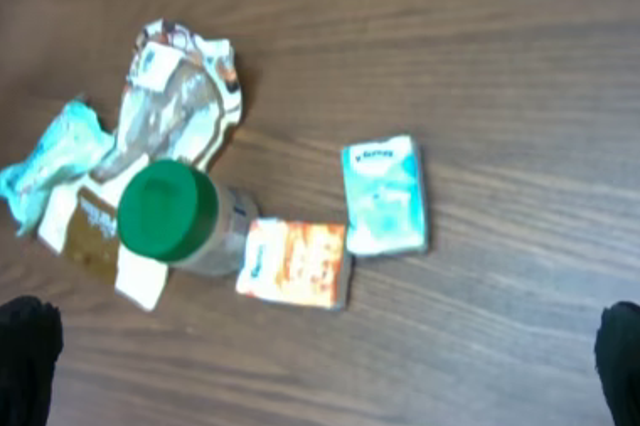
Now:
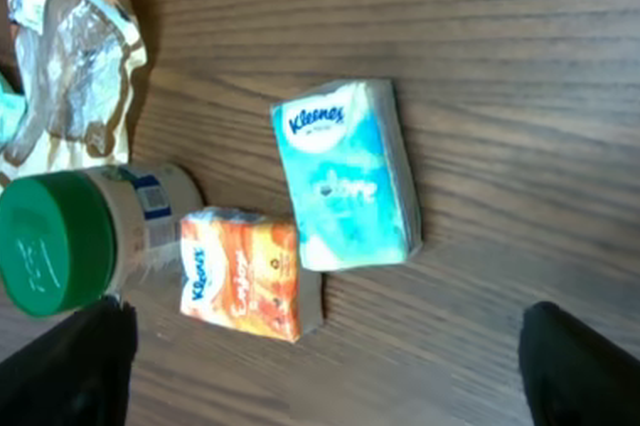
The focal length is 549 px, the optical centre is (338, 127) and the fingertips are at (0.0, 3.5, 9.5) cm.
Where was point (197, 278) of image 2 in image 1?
[256, 265]
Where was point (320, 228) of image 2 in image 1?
[368, 220]
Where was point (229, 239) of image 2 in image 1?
[291, 233]
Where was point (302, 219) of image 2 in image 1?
[354, 215]
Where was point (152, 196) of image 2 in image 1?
[237, 199]
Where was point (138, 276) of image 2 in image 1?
[215, 254]
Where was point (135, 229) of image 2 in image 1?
[227, 215]
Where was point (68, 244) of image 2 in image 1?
[195, 205]
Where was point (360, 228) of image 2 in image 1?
[396, 221]
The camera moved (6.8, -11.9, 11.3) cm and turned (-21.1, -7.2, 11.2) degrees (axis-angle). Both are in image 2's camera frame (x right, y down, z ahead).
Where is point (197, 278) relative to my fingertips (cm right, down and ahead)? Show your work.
Match in image 1: (256, 265)
Lens distortion: small
With the camera's turn undone = (256, 265) rotated by (21.1, 7.2, -11.2) degrees = (335, 67)
Disparity in y = 67 - 278 = -211 px
Pixels from centre = 67 - 127 = -60 px
Depth = (focal length · move down - pixels from centre · move ahead) / disparity = (549 · (-11.9) - (-60) · 11.3) / (-211) = (-6533.1 - (-678)) / (-211) = -5855.1 / (-211) = 27.7 cm
Right of the camera = (x - centre x) · depth / focal length = (197 - 338) · 27.7 / 549 = -7.1 cm
Down from the camera = (y - centre y) · depth / focal length = (278 - 127) · 27.7 / 549 = 7.6 cm
From the fingertips = (right, down, depth) - fingertips = (-7.1, 7.6, 27.7) - (0.0, 3.5, 9.5) = (-7.1, 4.1, 18.2) cm
Between the fingers? no
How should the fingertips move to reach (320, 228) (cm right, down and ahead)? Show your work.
Match in image 1: (368, 220)
Lens distortion: small
With the camera's turn undone = (368, 220) rotated by (21.1, 7.2, -11.2) degrees = (437, 1)
Disparity in y = 1 - 228 = -227 px
Pixels from centre = 1 - 127 = -126 px
Depth = (focal length · move down - pixels from centre · move ahead) / disparity = (549 · (-11.9) - (-126) · 11.3) / (-227) = (-6533.1 - (-1423.8)) / (-227) = -5109.3 / (-227) = 22.5 cm
Right of the camera = (x - centre x) · depth / focal length = (320 - 338) · 22.5 / 549 = -0.7 cm
Down from the camera = (y - centre y) · depth / focal length = (228 - 127) · 22.5 / 549 = 4.1 cm
From the fingertips = (right, down, depth) - fingertips = (-0.7, 4.1, 22.5) - (0.0, 3.5, 9.5) = (-0.7, 0.6, 13.0) cm
Between the fingers? no
